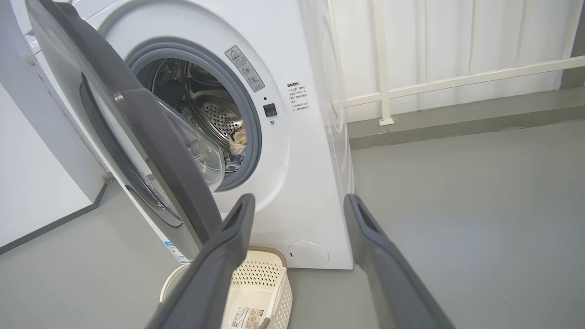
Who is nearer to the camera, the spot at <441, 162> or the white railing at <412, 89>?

spot at <441, 162>

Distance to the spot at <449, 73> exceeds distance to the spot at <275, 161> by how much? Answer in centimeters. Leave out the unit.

55.7

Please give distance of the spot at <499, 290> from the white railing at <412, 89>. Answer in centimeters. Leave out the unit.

87.5

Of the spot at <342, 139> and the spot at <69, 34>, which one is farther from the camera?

spot at <342, 139>

